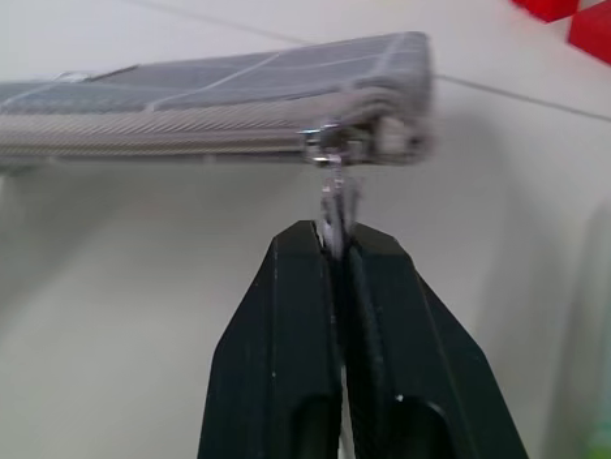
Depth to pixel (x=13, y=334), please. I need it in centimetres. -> 18.1 centimetres
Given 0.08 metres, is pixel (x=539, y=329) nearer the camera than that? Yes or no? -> No
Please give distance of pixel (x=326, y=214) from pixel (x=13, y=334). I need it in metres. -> 0.150 metres
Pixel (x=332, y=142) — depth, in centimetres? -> 8.6 centimetres
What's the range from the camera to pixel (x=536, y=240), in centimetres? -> 17.4 centimetres
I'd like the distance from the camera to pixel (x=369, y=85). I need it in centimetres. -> 9.1 centimetres
